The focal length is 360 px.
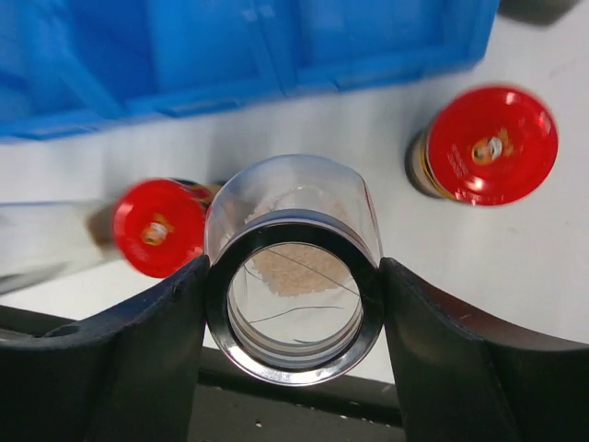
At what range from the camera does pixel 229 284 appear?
13.0 centimetres

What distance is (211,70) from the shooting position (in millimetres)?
351

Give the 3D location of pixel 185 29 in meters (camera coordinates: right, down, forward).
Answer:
(-0.112, -0.191, 0.352)

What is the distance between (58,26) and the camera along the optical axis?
25.7 cm

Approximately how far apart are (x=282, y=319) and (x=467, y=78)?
281mm

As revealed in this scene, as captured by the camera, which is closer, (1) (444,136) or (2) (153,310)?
(2) (153,310)

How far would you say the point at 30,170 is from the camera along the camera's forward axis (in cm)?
40.1

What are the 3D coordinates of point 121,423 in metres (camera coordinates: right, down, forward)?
(-0.037, 0.042, 0.075)

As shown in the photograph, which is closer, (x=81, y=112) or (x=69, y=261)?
(x=81, y=112)

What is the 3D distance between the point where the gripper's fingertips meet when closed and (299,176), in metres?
0.04

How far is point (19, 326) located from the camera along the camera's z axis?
0.43m

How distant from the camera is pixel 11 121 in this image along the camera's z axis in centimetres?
33.6

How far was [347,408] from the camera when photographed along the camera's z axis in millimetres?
363

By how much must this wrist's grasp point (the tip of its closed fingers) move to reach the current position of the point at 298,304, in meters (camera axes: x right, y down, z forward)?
(0.001, 0.016, -0.003)

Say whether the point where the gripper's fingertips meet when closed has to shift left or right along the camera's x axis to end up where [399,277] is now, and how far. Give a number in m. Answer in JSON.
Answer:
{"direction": "right", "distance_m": 0.035}

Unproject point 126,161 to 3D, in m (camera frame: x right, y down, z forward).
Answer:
(-0.182, -0.065, 0.379)

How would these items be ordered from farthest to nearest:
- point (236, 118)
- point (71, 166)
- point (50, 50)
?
point (71, 166), point (236, 118), point (50, 50)

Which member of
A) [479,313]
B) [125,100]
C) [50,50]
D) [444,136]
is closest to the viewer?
[479,313]

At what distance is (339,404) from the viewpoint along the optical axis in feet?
1.20

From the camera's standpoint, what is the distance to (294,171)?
6.90 inches

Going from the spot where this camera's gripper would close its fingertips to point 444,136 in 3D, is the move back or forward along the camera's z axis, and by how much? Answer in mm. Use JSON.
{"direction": "forward", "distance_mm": 47}

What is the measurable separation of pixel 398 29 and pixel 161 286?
0.31 meters

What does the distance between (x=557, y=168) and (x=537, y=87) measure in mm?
70

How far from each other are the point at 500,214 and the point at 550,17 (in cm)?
16.5

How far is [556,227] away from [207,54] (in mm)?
359

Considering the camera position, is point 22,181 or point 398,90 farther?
point 22,181

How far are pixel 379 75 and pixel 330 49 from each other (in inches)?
2.92
